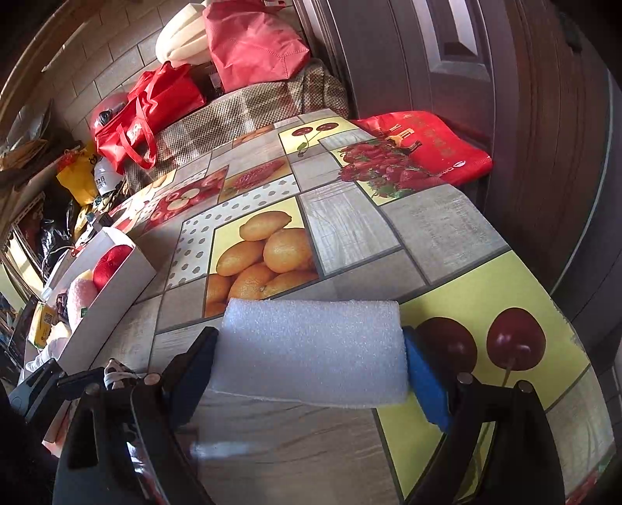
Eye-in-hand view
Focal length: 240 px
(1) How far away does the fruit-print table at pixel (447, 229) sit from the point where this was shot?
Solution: ~14.8 cm
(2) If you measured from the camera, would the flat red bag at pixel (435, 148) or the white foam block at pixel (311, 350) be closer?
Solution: the white foam block
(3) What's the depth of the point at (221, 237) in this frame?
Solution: ~23.6 cm
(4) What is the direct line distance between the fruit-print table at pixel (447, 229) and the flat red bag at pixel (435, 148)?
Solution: ~39.5 cm
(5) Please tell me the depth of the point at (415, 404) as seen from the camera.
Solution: ~9.0 cm
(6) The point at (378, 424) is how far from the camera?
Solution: ~9.0 cm
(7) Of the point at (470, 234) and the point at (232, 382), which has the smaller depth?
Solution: the point at (232, 382)
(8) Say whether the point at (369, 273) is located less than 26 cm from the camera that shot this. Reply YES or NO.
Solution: YES
